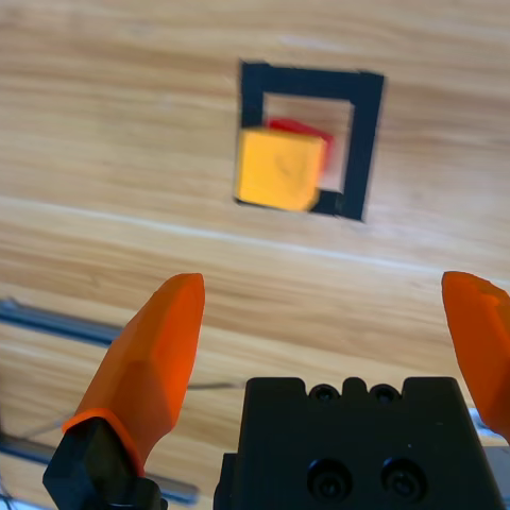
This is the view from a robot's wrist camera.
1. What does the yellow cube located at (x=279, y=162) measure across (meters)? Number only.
0.046
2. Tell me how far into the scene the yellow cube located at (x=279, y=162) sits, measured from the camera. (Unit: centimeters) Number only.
23.0
